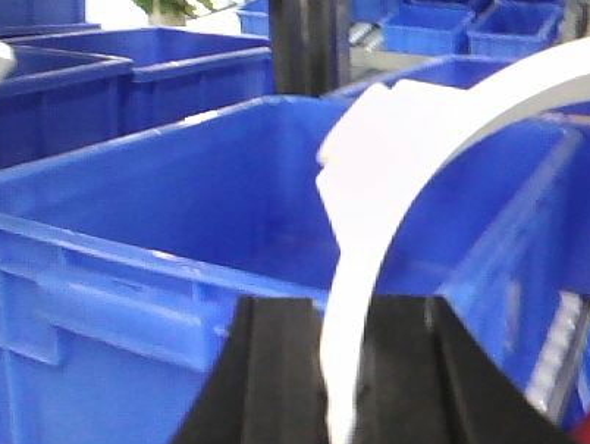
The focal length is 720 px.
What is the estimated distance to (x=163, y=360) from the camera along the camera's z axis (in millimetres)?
385

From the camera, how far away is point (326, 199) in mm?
210

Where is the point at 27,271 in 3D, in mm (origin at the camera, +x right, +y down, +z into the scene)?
(-146, 26, 407)

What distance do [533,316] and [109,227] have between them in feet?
1.111

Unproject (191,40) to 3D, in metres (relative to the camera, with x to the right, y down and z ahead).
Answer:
(-0.196, -0.342, 1.338)

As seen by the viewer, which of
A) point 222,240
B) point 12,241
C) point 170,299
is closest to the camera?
point 170,299

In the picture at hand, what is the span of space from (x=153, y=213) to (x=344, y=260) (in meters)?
0.519

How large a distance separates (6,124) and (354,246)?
2.294 feet

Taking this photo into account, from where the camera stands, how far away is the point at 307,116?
0.765m

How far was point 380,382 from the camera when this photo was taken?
0.097 m

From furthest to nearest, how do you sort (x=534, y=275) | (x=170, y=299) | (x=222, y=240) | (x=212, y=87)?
(x=212, y=87) > (x=222, y=240) > (x=534, y=275) > (x=170, y=299)

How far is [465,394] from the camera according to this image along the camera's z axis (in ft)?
0.294

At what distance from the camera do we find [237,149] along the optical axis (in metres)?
0.710

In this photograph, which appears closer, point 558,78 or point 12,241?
point 558,78

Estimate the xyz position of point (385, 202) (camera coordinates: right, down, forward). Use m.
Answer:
(0.013, -0.003, 0.102)

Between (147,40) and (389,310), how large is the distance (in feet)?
4.314

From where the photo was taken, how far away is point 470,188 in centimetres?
70.0

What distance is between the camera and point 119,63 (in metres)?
0.841

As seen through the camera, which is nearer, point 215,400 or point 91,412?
point 215,400

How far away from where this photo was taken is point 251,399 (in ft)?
0.305

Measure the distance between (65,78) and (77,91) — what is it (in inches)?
1.07

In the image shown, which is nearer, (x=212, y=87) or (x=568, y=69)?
(x=568, y=69)
